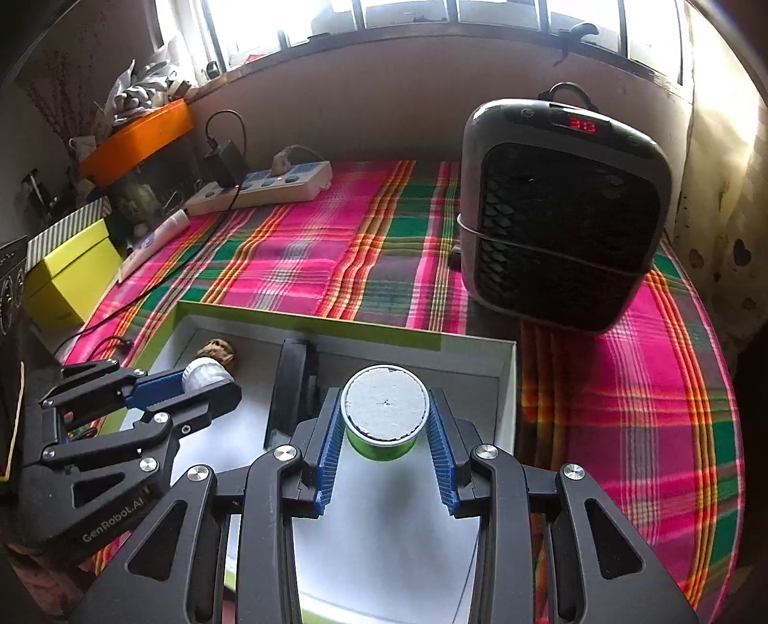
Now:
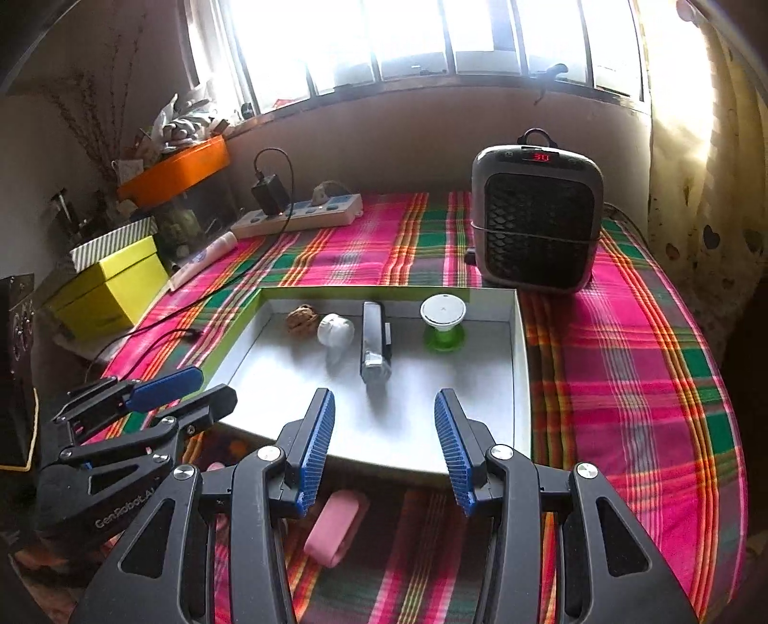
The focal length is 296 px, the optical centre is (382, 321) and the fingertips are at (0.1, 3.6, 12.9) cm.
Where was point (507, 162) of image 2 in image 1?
[523, 124]
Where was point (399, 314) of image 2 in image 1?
[338, 351]
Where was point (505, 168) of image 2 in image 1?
[519, 135]
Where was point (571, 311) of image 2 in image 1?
[590, 362]
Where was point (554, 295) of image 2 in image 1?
[570, 335]
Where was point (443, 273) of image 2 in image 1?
[414, 284]
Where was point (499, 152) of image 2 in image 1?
[511, 109]
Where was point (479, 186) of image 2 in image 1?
[473, 161]
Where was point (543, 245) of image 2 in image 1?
[564, 267]
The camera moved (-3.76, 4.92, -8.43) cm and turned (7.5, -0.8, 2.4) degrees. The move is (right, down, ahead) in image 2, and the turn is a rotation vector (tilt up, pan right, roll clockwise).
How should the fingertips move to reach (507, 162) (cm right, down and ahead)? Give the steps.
In image 1: (523, 124)
Lens distortion: too large to triangulate
Depth by eye ≈ 19.2 cm
Right of the camera ≈ 9.8 cm
Down from the camera ≈ -12.5 cm
From the fingertips = (right, down, depth) - fingertips = (9.8, -12.5, 19.2) - (0.1, 3.6, 12.9) = (9.7, -16.1, 6.3) cm
Would closing now pinch that exact spot? no
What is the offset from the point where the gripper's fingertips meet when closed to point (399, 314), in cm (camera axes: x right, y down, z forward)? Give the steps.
In image 1: (338, 351)
Lens distortion: small
With the camera's turn undone = (338, 351) rotated by (-7.5, 0.8, -2.4) degrees = (343, 393)
Shift in y = 393 - 314 = 79 px
Pixels from centre = 393 - 321 = 72 px
Depth = (focal length * move down - pixels from centre * move ahead) / shift = (296 * 4.92 - 72 * (-8.43)) / 79 = (1456.32 - (-606.96)) / 79 = 2063.28 / 79 = 26.1 cm
Right of the camera = (x - centre x) * depth / focal length = (399 - 382) * 26.1 / 296 = 1.5 cm
Down from the camera = (y - centre y) * depth / focal length = (314 - 321) * 26.1 / 296 = -0.6 cm
From the fingertips = (right, down, depth) - fingertips = (1.5, -0.6, 26.1) - (0.1, 3.6, 12.9) = (1.4, -4.2, 13.2) cm
Would closing now pinch that exact spot? no
